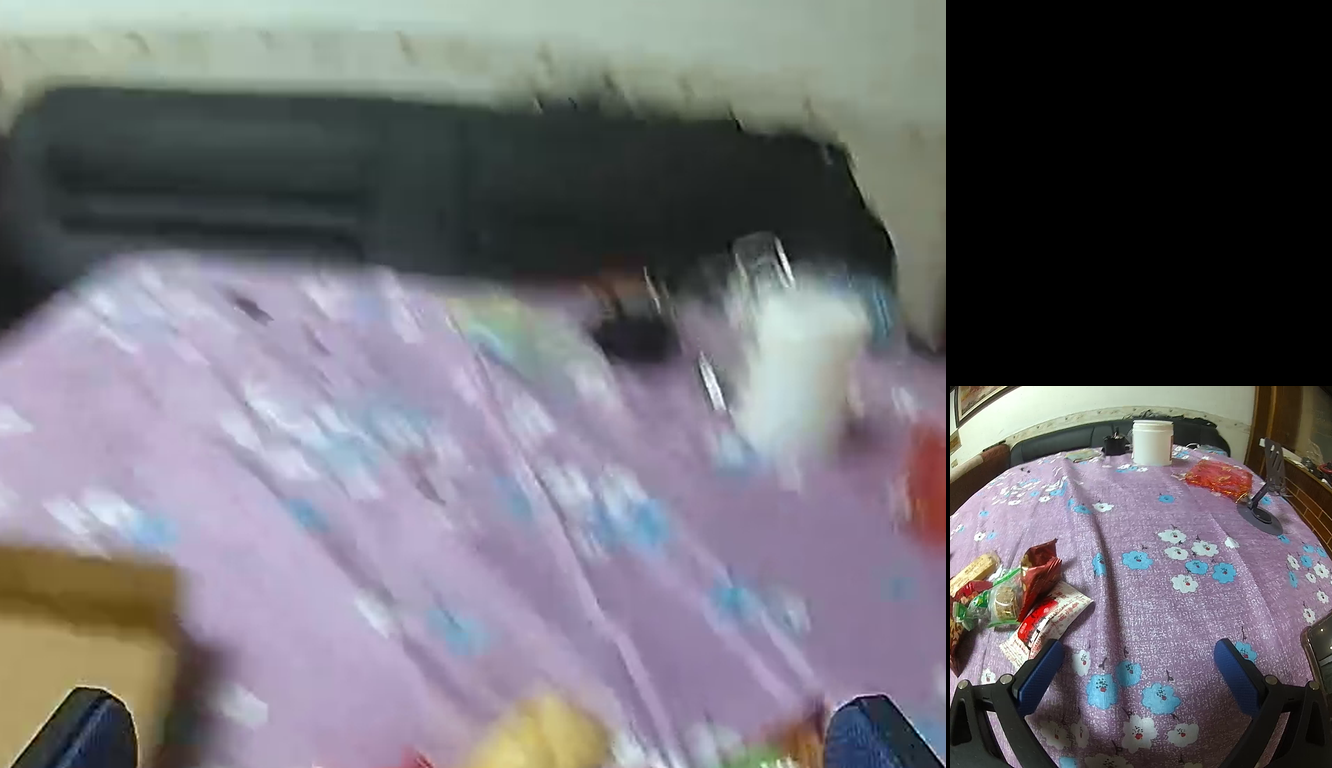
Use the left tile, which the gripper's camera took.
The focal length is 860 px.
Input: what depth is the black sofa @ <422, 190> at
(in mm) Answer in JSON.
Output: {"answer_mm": 1562}
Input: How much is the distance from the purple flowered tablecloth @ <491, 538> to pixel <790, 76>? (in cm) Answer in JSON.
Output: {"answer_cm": 163.6}
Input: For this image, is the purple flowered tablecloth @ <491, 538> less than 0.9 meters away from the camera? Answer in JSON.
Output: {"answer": true}
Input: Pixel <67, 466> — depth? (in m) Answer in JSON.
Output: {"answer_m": 0.463}
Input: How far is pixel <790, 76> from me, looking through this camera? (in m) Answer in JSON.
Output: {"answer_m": 1.726}
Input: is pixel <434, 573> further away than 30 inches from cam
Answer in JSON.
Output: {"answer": false}
